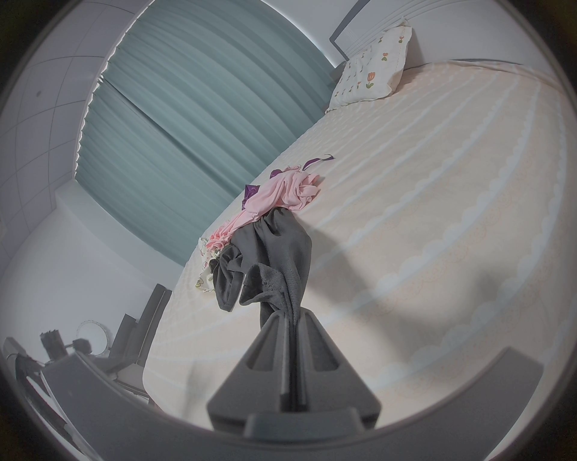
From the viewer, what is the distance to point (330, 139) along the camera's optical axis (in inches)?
20.68

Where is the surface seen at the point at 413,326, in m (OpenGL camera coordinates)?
(0.104, -0.079, -0.094)

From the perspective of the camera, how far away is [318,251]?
0.771ft

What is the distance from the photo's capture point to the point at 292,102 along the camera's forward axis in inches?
45.78

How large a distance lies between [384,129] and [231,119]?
1411mm

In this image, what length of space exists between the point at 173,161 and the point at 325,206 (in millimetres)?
1807

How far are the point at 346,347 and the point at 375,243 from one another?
0.389 feet

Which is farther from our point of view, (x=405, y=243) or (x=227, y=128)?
(x=227, y=128)

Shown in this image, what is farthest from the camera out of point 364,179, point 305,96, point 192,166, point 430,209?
point 192,166

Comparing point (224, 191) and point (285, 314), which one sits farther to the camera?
point (224, 191)

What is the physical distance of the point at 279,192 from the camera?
1.208 feet

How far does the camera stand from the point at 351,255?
18.7 centimetres

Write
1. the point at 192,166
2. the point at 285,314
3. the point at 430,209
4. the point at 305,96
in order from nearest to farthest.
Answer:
1. the point at 285,314
2. the point at 430,209
3. the point at 305,96
4. the point at 192,166

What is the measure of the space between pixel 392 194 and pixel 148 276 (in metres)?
2.85

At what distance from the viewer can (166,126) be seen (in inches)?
44.41

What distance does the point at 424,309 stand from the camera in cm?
9.7

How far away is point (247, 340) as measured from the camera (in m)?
0.22

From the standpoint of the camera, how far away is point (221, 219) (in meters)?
1.13

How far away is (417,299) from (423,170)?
18.0cm

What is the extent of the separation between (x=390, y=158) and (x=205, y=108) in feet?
5.36

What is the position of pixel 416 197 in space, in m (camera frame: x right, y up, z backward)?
(0.162, 0.043, -0.160)

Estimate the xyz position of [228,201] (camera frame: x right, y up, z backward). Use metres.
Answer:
(-0.670, 0.331, -1.684)

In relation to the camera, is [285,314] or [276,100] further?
[276,100]
